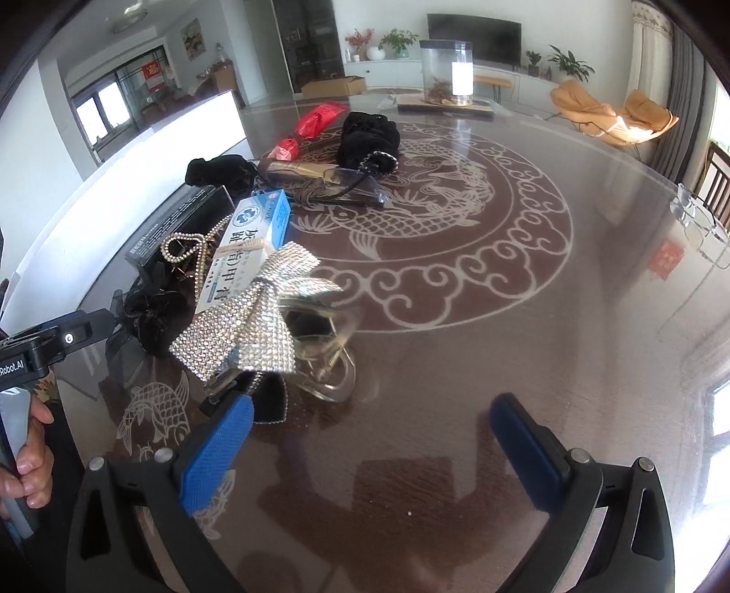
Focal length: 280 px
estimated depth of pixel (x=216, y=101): 0.304 m
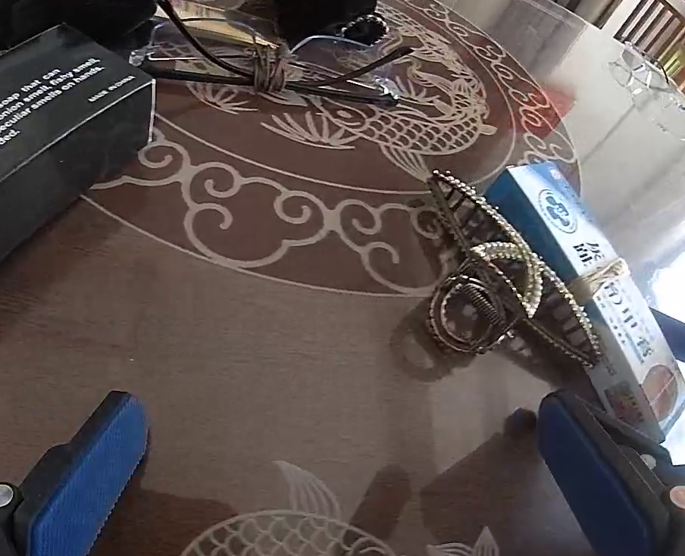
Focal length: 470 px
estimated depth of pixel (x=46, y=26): 0.142 m
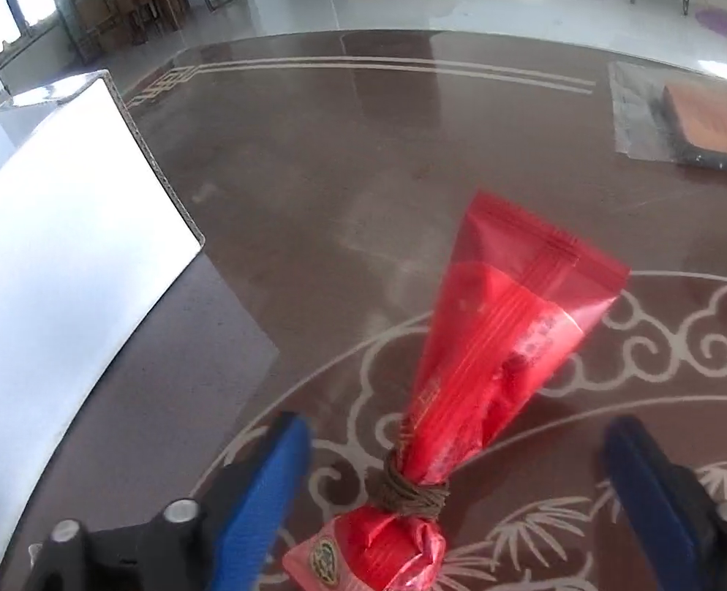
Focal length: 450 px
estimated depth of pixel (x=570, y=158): 0.190 m
